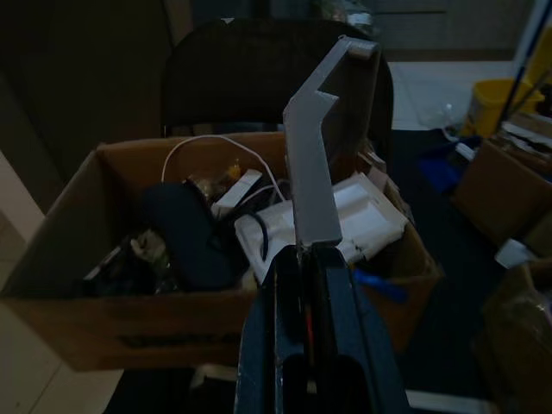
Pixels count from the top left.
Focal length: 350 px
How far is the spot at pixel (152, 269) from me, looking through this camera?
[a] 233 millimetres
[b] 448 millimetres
b
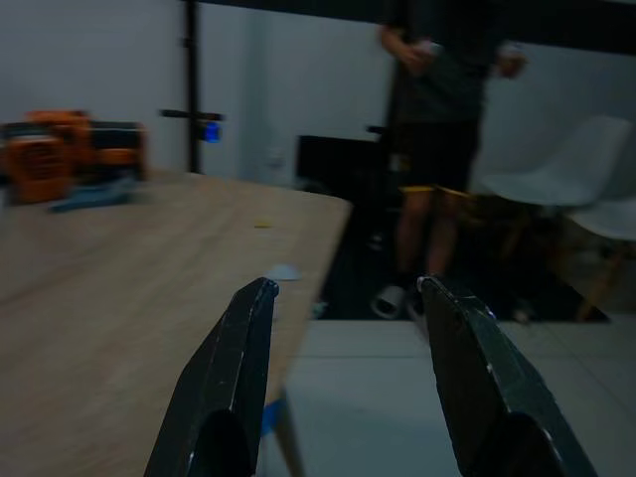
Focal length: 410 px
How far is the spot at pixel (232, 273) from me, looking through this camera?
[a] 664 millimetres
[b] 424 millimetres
b
